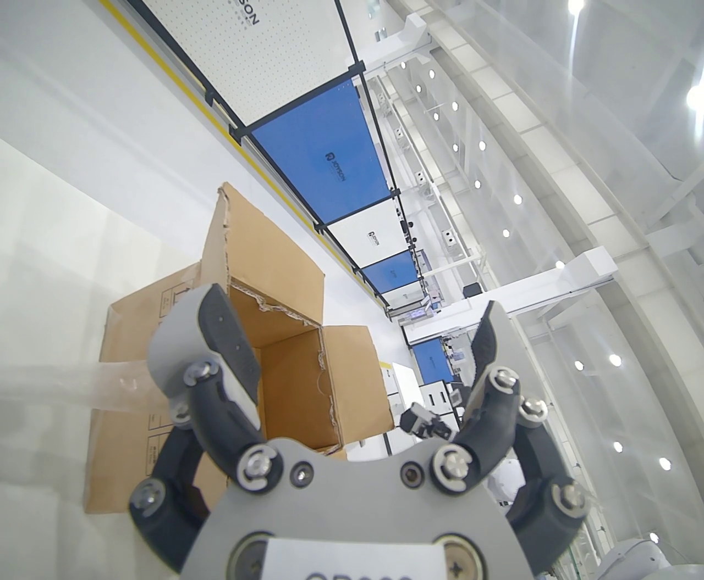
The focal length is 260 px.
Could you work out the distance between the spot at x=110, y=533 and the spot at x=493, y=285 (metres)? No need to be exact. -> approx. 7.39 m
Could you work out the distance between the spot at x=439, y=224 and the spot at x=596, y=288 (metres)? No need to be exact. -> approx. 3.67 m
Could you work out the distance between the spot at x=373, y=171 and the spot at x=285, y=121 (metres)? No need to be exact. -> approx. 1.00 m
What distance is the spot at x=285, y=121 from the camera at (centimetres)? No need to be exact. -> approx. 210 cm
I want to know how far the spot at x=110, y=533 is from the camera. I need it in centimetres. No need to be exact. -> approx. 24 cm
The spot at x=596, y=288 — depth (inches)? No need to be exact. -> approx. 197 in
